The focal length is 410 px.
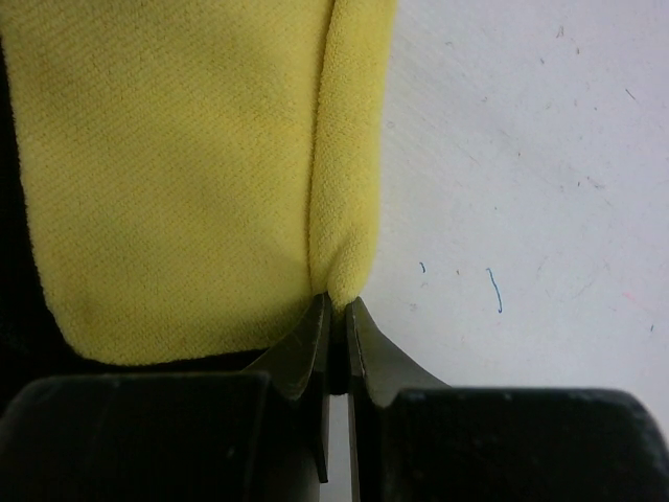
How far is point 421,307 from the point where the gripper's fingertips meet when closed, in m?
0.048

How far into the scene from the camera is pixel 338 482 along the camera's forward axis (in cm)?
17.0

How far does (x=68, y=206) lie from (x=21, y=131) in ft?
0.076

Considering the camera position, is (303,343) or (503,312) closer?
(303,343)

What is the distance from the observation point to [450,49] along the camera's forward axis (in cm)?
17.8

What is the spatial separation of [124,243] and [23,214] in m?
0.027

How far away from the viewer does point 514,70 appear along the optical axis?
0.638ft

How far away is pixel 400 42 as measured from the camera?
16.8cm

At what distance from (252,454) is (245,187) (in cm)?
11.0

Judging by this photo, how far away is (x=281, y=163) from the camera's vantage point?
13.8 cm

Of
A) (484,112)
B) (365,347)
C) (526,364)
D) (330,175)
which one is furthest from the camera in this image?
(526,364)

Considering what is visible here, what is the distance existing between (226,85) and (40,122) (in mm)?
53

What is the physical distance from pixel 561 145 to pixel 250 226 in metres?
0.169

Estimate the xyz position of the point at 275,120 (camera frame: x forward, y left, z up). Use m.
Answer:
(0.137, 0.022, 0.045)

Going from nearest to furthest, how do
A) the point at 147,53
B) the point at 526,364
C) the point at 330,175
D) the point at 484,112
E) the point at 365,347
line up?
the point at 365,347
the point at 147,53
the point at 330,175
the point at 484,112
the point at 526,364

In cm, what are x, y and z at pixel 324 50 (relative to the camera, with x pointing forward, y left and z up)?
(14.6, 0.7, 7.4)

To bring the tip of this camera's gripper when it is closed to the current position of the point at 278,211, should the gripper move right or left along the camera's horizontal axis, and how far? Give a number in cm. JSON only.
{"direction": "left", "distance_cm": 2.0}

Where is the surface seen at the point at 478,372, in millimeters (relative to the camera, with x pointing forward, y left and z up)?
(198, -65, -56)

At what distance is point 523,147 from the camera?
0.200 m

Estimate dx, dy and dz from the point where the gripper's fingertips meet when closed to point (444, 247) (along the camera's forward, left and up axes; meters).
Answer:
(0.035, -0.047, 0.022)

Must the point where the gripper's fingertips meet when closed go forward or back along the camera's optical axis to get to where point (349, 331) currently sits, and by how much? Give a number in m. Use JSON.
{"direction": "back", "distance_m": 0.041}

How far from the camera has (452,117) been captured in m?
0.181

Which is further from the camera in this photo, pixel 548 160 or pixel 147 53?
pixel 548 160

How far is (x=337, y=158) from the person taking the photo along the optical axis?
14.4 cm

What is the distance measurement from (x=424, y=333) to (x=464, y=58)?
4.87 inches

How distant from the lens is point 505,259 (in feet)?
0.655

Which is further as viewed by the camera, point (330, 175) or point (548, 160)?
point (548, 160)
